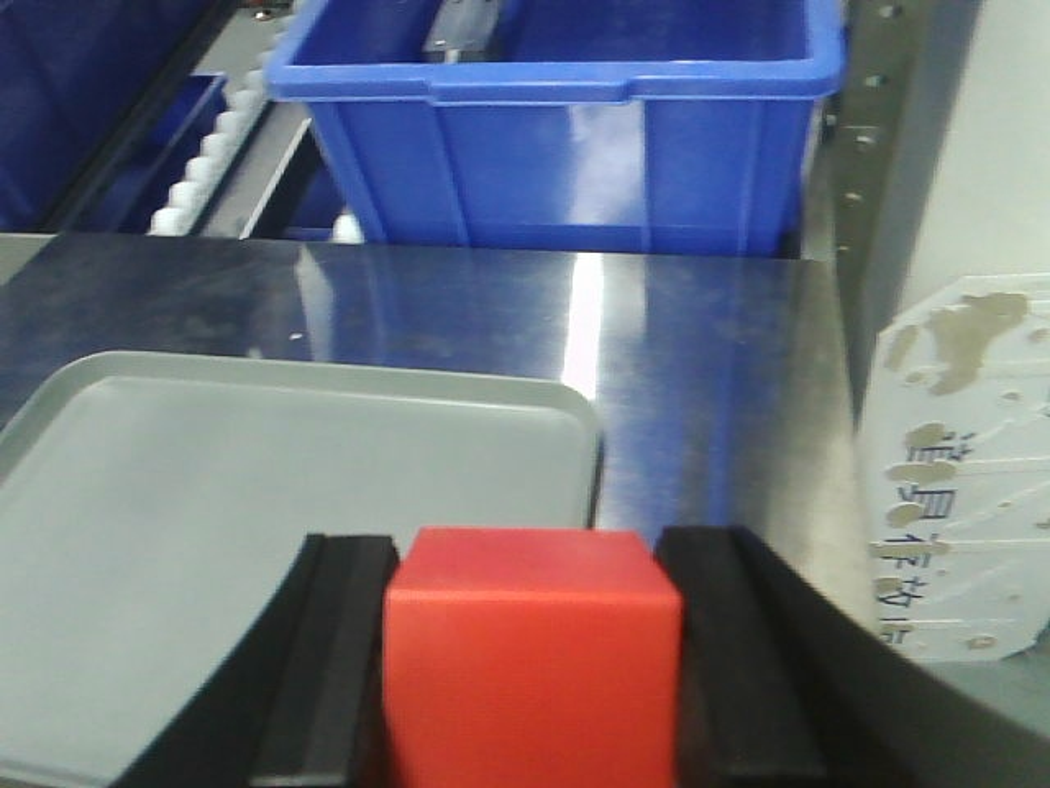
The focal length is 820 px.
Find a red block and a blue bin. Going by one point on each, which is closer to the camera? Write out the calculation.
Red block: pixel (530, 641), depth ≈ 9.2 cm
Blue bin: pixel (632, 123), depth ≈ 50.9 cm
Depths: 9.2 < 50.9
Closer: red block
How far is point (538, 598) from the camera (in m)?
0.091
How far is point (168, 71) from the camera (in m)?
0.878
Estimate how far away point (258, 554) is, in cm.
42.6
